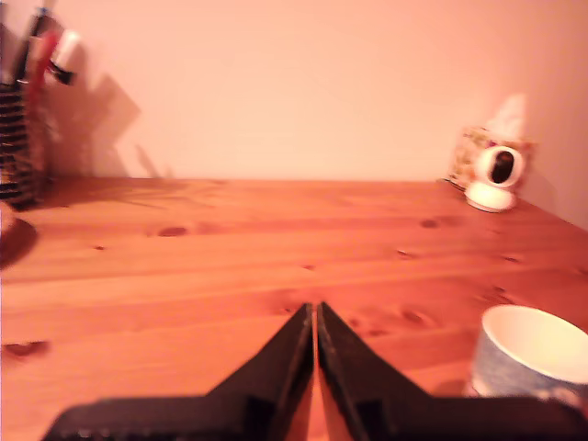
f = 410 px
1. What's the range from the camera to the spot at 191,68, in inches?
Maybe 26.1 in.
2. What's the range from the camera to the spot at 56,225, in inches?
Maybe 21.0 in.
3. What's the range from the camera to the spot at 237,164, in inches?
Maybe 30.2 in.
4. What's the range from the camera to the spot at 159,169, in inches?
Maybe 28.7 in.
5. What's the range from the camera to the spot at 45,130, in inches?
Maybe 25.4 in.
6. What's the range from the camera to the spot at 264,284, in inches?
Maybe 18.4 in.
